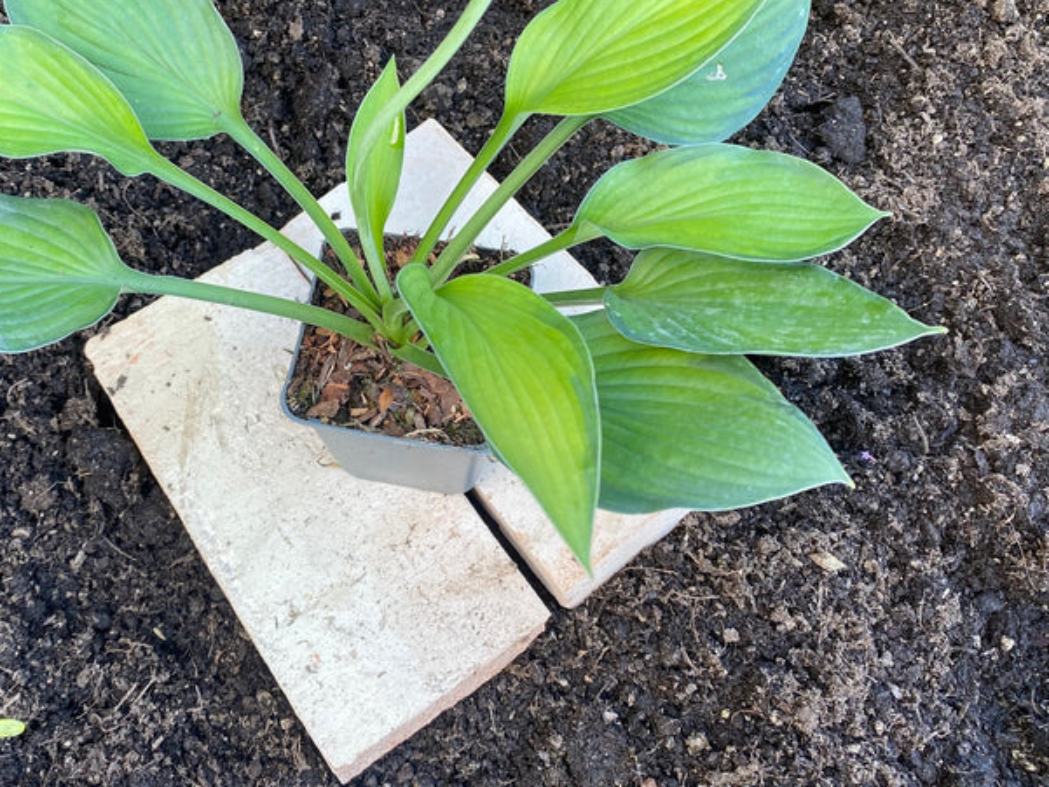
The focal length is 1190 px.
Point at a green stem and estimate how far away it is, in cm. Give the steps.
Pixel: (250, 302)
Edge pixels: (126, 274), (374, 332)
Size in the image = √((374 − 126)² + (332 − 274)²) = 255 px
Actual size ≈ 10.5 cm
Depth = focal length × actual size ÷ size in the image = 1190 × 10.5 ÷ 255 = 49.0 cm
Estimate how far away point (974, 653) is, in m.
0.619
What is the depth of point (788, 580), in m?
0.620
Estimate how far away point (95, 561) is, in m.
0.634
